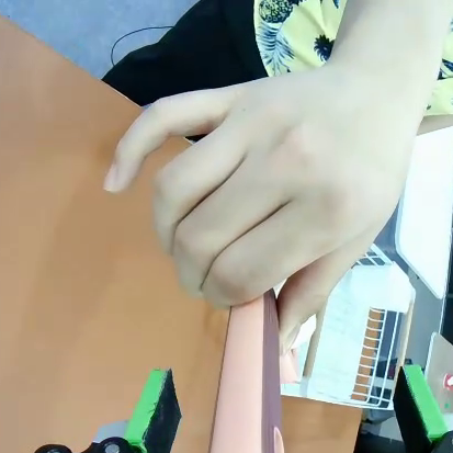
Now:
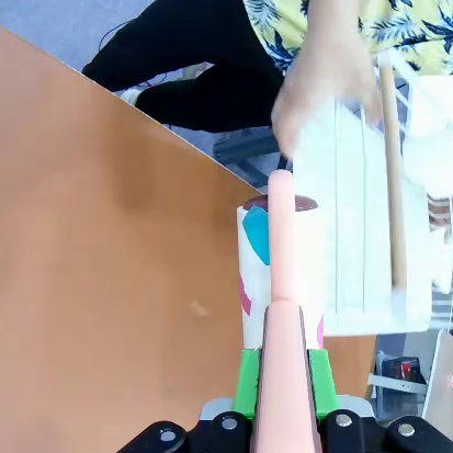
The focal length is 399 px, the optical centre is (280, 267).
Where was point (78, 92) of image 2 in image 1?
[124, 113]
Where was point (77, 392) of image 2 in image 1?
[122, 389]
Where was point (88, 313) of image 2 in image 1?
[133, 317]
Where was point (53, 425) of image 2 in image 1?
[99, 420]
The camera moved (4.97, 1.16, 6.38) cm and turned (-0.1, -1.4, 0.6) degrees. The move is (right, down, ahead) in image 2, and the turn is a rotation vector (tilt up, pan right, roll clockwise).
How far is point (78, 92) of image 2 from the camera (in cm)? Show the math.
In image 1: (124, 113)
Lens distortion: too large to triangulate
Estimated depth ≈ 40.4 cm
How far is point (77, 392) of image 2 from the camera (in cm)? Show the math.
In image 1: (122, 389)
Lens distortion: too large to triangulate
Estimated depth ≈ 41.7 cm
